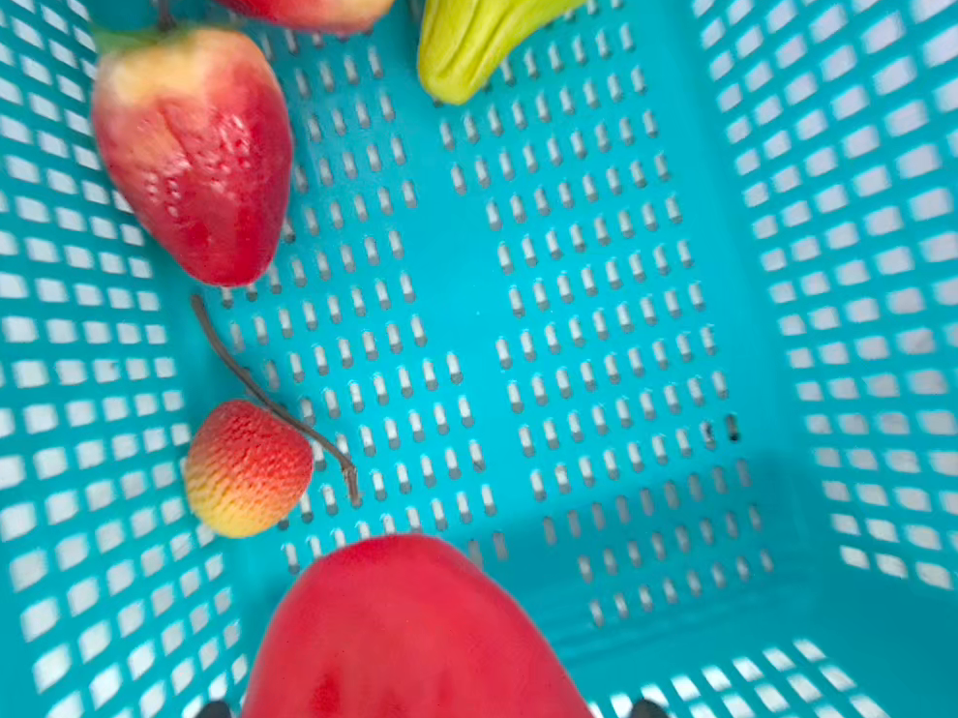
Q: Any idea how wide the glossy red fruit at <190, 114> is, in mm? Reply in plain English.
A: Best guess: 55 mm.
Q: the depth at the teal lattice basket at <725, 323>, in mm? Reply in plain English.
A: Estimated at 232 mm.
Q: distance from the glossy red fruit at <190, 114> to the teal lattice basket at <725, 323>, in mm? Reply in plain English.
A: roughly 187 mm
